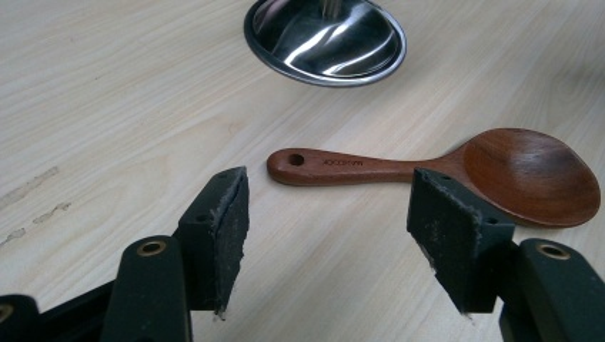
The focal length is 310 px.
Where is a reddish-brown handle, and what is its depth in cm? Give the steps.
Position in the image: (298, 167)
Opposite edges: (345, 154), (345, 183)
Size in the image = 183 - 154 = 29 px
True size ≈ 1.8 cm
Distance = focal length × true size / size in the image = 310 × 1.8 / 29 = 19.2 cm
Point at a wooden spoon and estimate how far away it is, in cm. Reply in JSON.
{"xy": [512, 164], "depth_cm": 21.4}
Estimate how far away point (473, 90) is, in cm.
26.3
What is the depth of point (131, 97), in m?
0.220
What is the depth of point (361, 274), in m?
0.171
